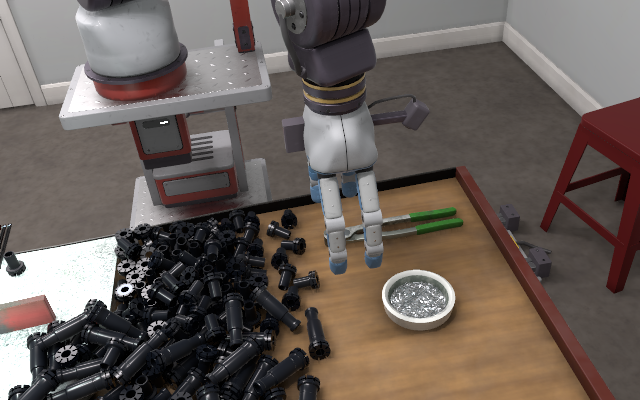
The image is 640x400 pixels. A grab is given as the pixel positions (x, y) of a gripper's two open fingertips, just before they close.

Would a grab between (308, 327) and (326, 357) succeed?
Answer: No

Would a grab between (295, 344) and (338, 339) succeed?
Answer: Yes

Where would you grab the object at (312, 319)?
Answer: [[291, 347], [342, 334]]

